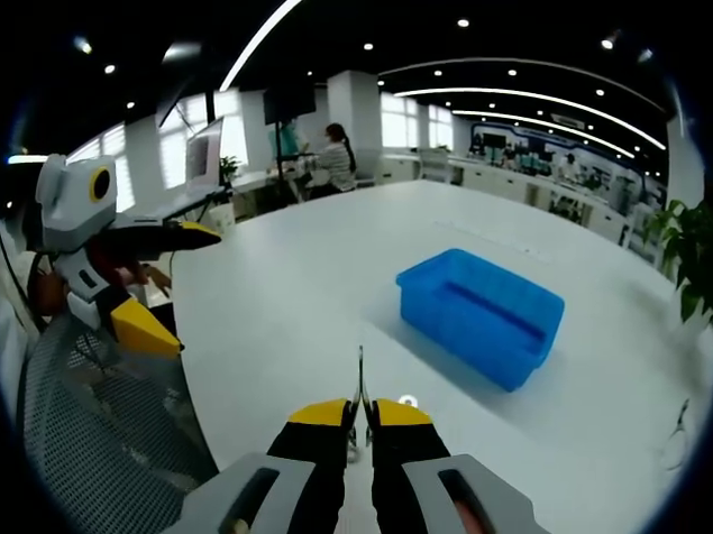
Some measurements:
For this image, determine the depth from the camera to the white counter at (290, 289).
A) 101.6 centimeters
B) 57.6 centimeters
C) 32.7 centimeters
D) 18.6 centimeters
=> C
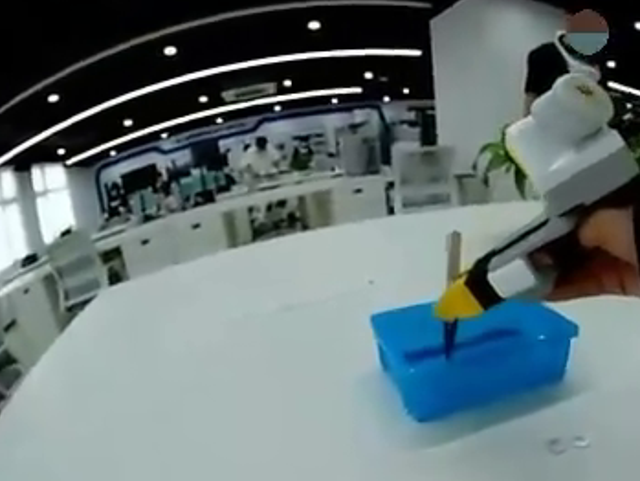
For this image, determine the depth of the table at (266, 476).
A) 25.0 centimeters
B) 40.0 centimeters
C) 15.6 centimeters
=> A
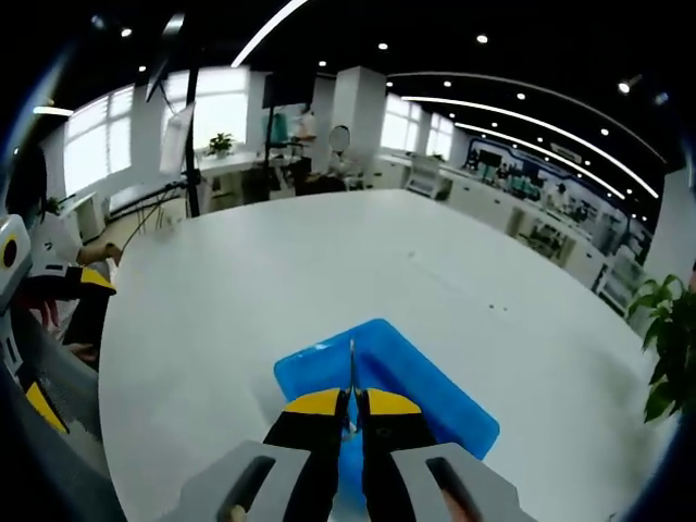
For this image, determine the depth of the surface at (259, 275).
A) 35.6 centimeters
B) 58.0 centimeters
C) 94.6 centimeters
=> A
